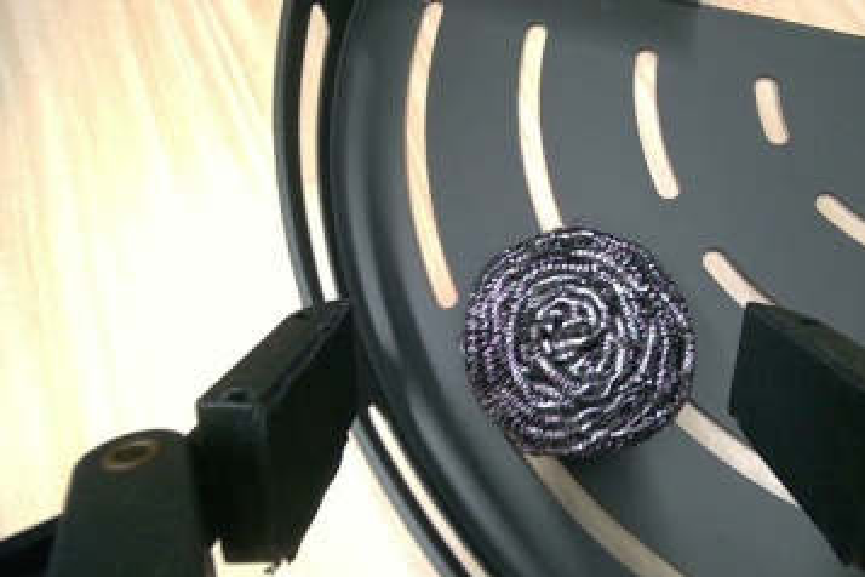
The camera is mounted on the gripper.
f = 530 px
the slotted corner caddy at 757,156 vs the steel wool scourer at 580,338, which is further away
the slotted corner caddy
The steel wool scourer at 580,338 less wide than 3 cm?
no
